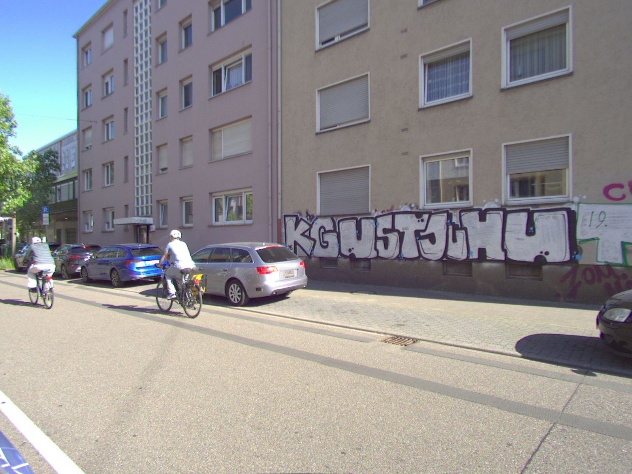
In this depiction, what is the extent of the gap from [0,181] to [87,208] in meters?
5.24

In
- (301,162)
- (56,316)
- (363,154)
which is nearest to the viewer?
(56,316)

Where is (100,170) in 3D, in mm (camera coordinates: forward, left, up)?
(24626, 13753, 4109)

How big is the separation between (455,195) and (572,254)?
2.98m

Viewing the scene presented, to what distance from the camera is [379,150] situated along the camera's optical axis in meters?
11.8

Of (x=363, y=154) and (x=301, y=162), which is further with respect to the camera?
(x=301, y=162)

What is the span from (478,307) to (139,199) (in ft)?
62.1

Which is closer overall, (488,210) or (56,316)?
(56,316)

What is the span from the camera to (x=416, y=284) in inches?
437

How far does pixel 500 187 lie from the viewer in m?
9.71

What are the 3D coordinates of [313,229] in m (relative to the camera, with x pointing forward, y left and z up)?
(13.44, 0.10, 0.26)

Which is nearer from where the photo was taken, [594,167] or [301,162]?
[594,167]

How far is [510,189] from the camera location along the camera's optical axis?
31.9ft

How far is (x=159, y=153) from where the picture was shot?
2026 cm

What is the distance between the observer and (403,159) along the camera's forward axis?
37.1 feet

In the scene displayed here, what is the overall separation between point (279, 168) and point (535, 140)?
8142mm

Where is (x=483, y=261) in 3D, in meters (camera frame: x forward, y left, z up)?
(9.95, -4.15, -0.58)

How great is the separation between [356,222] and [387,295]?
111 inches

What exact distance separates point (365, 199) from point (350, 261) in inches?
77.7

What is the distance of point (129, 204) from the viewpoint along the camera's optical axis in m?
22.1

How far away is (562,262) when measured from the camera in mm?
8935

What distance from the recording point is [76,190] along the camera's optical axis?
108 feet

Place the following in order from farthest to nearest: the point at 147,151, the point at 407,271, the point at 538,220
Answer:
1. the point at 147,151
2. the point at 407,271
3. the point at 538,220
